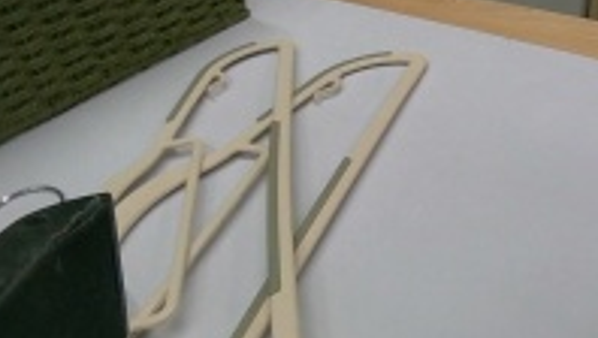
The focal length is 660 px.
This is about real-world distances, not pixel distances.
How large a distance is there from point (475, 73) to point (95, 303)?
38.7cm

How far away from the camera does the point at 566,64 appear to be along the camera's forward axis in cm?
42.5

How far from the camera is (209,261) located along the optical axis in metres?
0.336

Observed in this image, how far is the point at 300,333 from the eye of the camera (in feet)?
0.941

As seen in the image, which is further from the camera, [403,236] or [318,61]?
[318,61]

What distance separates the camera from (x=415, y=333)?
0.274 metres

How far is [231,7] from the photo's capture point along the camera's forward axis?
0.562m

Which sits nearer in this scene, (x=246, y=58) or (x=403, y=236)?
(x=403, y=236)

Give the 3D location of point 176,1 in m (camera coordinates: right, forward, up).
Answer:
(-0.093, 0.525, 0.131)

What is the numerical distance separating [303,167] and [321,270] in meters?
0.088

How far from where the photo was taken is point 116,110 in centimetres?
48.3

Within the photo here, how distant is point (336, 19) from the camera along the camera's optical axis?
54.5 cm

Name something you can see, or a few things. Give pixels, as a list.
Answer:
- cream hangers (270, 206)

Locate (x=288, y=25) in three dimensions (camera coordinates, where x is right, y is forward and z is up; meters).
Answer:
(-0.007, 0.549, 0.119)

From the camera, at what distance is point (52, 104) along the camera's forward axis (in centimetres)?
48.3

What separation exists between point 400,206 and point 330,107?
115 millimetres

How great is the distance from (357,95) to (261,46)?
113 millimetres

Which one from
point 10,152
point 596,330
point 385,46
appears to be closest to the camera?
point 596,330
